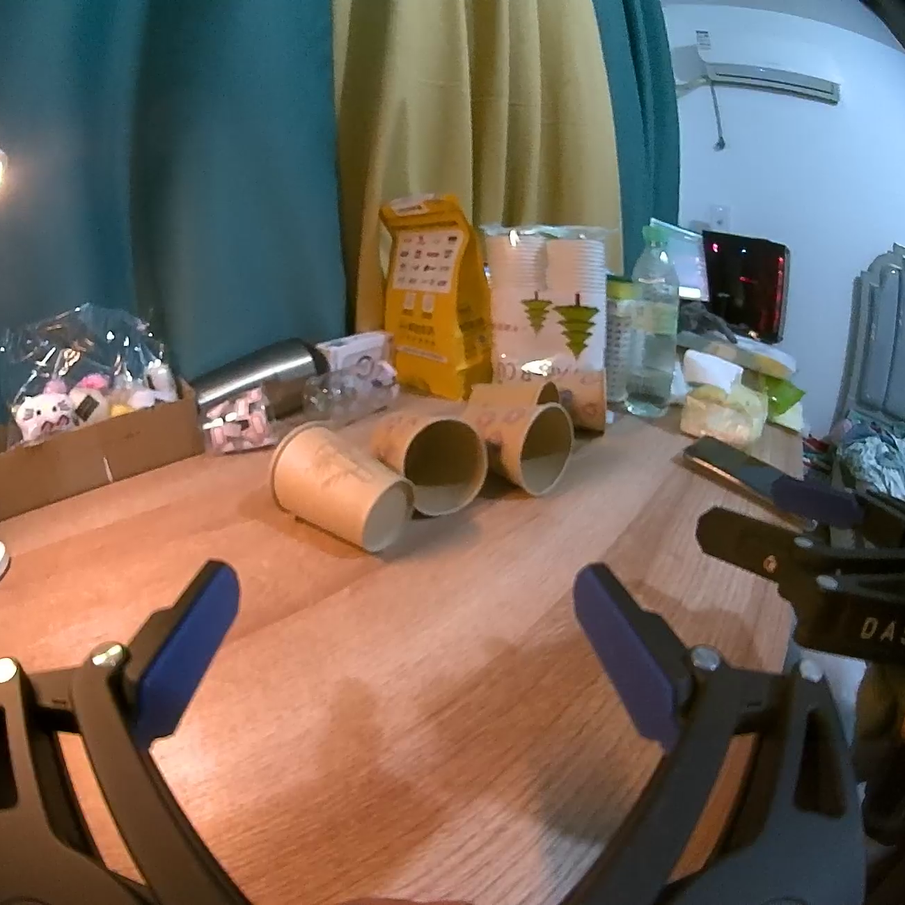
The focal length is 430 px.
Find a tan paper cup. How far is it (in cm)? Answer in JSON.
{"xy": [322, 479], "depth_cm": 26.9}
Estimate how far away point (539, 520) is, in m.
0.307
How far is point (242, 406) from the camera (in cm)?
40.5
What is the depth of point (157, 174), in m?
0.352
